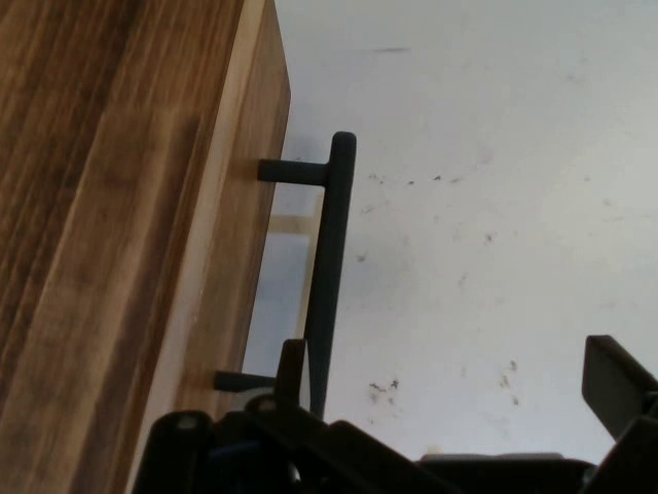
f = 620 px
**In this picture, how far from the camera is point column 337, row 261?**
approx. 33.9 centimeters

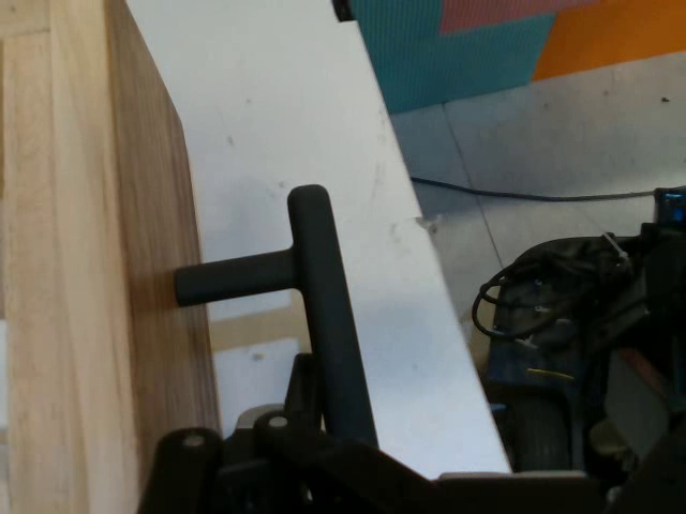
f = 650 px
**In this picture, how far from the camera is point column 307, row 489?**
approx. 11.8 centimeters

